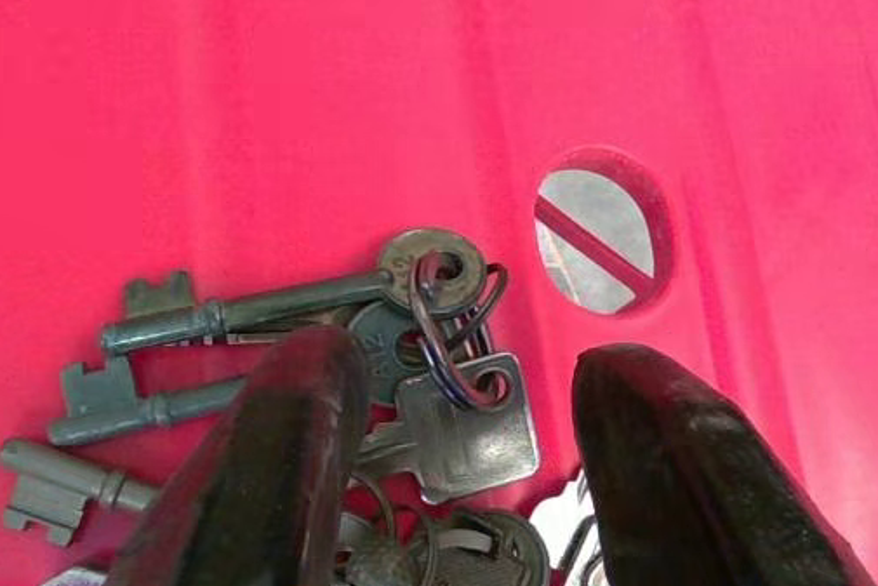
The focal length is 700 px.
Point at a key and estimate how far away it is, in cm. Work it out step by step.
Position in the image: (461, 451)
Edges: (426, 377), (461, 495)
Span in pixels = √((461 − 426)² + (495 − 377)²) = 123 px
Real span ≈ 2.1 cm
Distance from the camera = focal length × real span / span in pixels = 700 × 2.1 / 123 = 12.0 cm
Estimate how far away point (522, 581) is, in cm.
11.5
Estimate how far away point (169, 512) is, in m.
0.062
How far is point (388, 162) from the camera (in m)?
0.137
